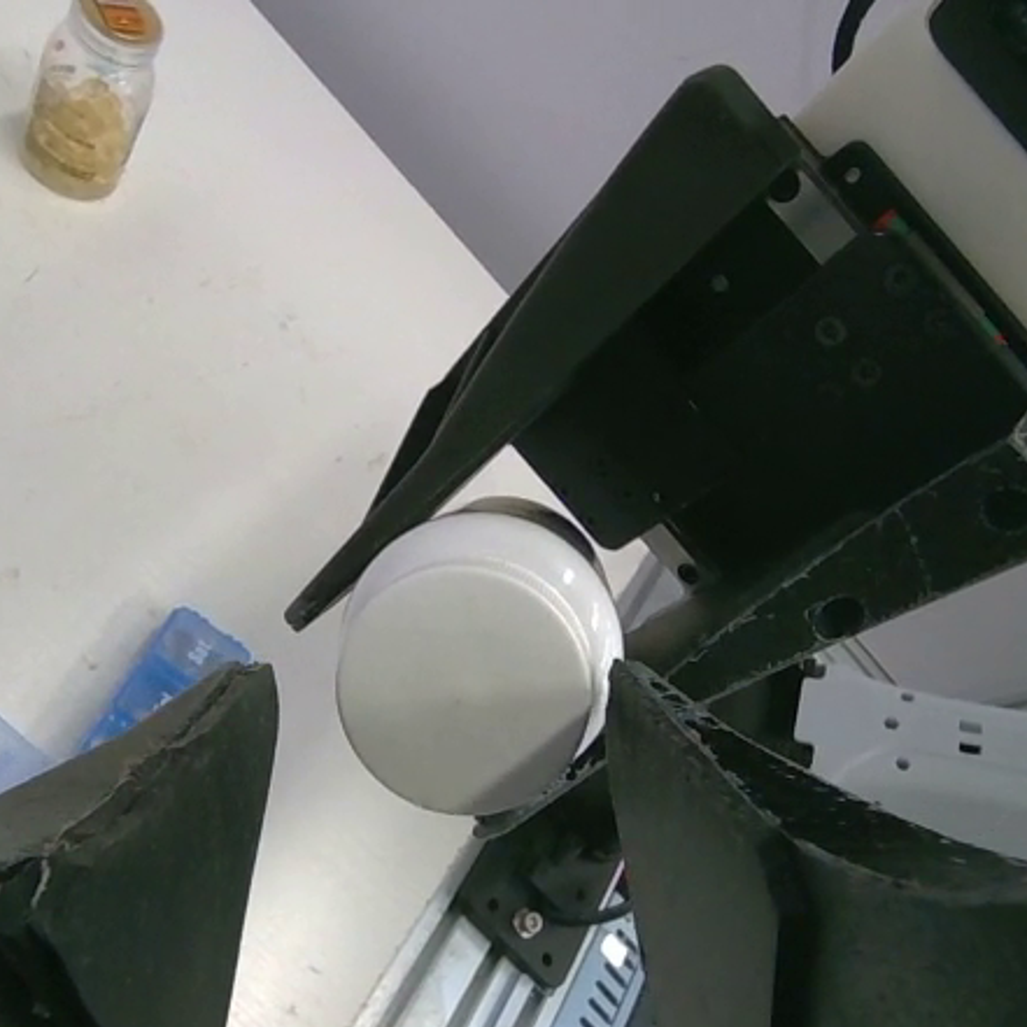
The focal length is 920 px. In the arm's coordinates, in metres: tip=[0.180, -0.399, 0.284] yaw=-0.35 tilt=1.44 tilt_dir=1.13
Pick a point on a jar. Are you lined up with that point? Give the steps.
Jar: pixel (96, 75)
Going straight down, the gripper lands at: (436, 678)
Offset right in the image: about -0.074 m
Offset up in the image: about 0.343 m
Image right, in the arm's axes = (cos(yaw), sin(yaw)) = (cos(-0.35), sin(-0.35)) = (0.939, -0.343)
Image up, in the arm's axes = (-sin(yaw), cos(yaw)) = (0.343, 0.939)
Move = offset right * image right + offset up * image up = -0.074 * (0.939, -0.343) + 0.343 * (0.343, 0.939) = (0.048, 0.347) m
Goal = tip + move = (0.180, -0.399) + (0.048, 0.347) = (0.228, -0.052) m
Length of the move = sqrt(0.048^2 + 0.347^2) = 0.350 m
Lined up (within 0.02 m)? 0.350 >= 0.02, so no
